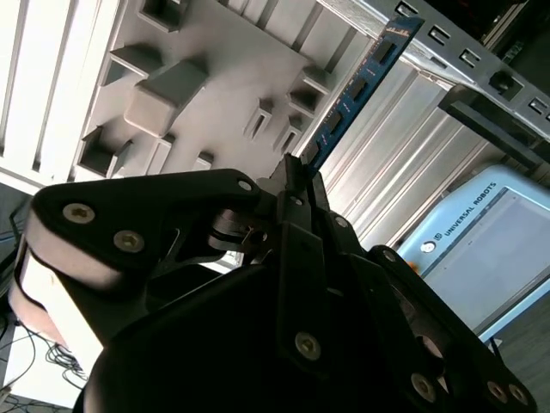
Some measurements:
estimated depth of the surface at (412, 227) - 17.4 inches
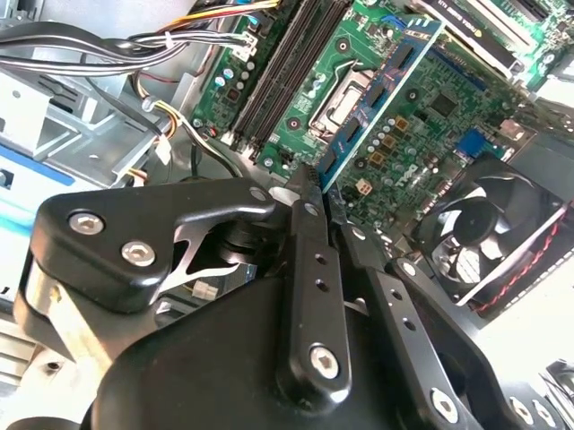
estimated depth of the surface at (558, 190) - 9.7 inches
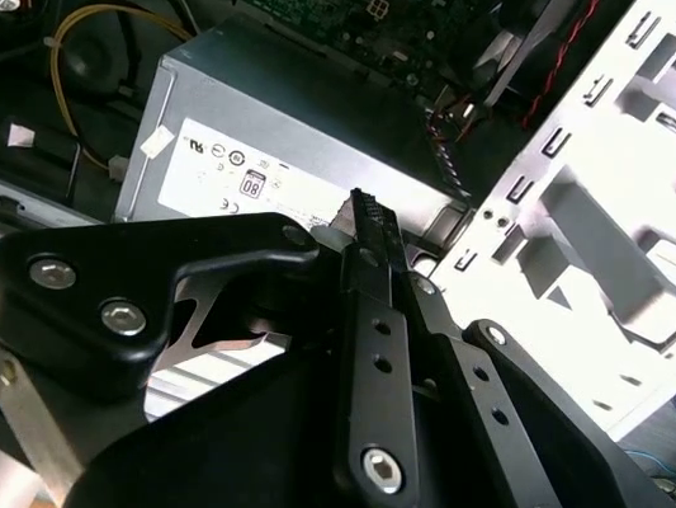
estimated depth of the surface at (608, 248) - 12.3 inches
